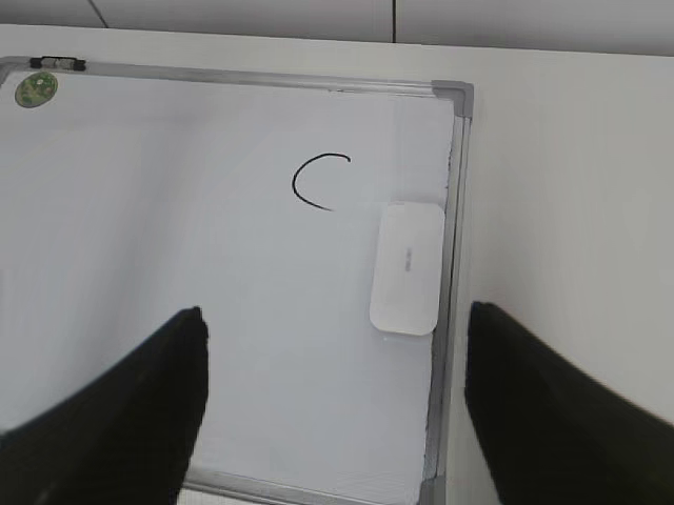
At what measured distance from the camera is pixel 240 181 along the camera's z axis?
1.895ft

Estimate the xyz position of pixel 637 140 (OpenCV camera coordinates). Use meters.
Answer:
(0.311, -0.097, 0.544)

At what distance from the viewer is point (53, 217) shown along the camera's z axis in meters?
0.587

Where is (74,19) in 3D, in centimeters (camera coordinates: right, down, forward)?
(-39.1, -31.6, 76.9)

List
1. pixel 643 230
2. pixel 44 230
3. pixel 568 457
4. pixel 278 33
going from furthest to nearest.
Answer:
1. pixel 278 33
2. pixel 44 230
3. pixel 643 230
4. pixel 568 457

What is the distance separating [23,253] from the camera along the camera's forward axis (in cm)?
57.1

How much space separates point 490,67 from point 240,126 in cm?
30.0

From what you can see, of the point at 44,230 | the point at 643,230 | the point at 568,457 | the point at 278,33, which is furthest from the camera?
the point at 278,33

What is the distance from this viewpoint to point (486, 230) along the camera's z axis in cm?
52.3

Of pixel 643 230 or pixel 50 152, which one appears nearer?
pixel 643 230

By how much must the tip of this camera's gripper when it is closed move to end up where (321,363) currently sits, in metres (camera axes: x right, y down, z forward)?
(-0.015, 0.096, 0.362)

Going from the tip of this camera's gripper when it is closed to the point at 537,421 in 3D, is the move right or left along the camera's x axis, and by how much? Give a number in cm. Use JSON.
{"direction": "right", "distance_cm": 3.4}

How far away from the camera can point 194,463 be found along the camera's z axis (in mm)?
460

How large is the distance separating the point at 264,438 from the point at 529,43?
0.553m

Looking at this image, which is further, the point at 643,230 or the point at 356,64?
the point at 356,64

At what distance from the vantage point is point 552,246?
0.509 metres

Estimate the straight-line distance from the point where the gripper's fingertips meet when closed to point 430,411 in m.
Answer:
0.364

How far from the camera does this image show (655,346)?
18.12 inches

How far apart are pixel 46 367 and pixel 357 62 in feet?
1.563

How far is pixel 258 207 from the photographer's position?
56.1 centimetres

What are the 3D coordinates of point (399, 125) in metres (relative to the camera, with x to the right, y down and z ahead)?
(0.068, -0.121, 0.582)

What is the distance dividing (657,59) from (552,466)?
64.1 centimetres

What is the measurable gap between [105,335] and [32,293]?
0.336 ft

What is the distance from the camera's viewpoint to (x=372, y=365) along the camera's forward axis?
47.6 cm

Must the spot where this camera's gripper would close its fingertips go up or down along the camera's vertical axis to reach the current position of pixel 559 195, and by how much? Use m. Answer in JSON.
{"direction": "up", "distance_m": 0.064}

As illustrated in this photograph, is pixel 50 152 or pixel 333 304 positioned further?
pixel 50 152

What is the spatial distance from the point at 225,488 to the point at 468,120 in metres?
0.439
